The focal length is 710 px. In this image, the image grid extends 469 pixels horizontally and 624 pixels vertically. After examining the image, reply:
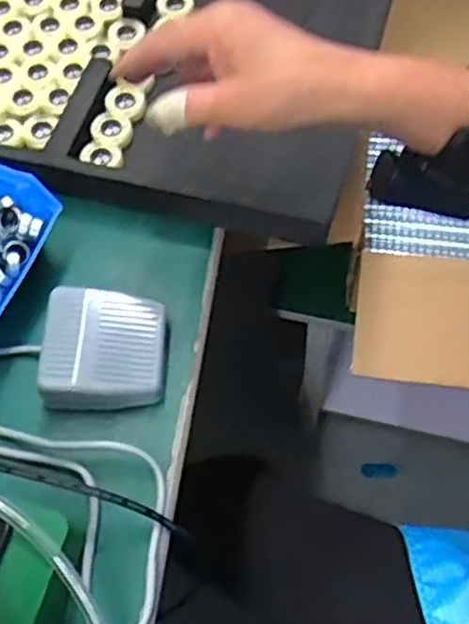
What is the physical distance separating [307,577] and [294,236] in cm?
30.8

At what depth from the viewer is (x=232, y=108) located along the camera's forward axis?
1.339 ft

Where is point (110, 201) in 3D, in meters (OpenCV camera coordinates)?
(-0.096, -0.085, 0.549)

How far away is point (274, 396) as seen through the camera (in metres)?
1.344

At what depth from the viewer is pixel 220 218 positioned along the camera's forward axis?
0.539m

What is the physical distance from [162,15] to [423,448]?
915 mm

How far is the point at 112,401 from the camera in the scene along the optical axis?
461 millimetres

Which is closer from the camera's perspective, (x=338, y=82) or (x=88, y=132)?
(x=338, y=82)

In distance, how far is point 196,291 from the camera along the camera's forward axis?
20.59 inches

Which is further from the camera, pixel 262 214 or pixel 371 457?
pixel 371 457

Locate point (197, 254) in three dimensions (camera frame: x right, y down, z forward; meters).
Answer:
(-0.029, -0.044, 0.539)

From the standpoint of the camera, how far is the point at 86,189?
544 millimetres

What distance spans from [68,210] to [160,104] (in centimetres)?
15.6

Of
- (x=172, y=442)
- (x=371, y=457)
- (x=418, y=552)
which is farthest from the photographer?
(x=371, y=457)

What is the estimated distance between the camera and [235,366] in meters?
1.332

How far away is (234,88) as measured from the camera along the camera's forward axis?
40.1 centimetres

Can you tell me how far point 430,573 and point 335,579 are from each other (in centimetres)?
8.2

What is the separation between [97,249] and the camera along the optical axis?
0.543 meters

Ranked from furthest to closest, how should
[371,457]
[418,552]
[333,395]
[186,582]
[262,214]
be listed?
[371,457] → [333,395] → [186,582] → [418,552] → [262,214]

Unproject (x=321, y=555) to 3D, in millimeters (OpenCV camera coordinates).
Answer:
(78, 217, 622)

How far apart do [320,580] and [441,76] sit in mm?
433

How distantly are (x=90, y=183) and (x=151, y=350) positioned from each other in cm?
15.0
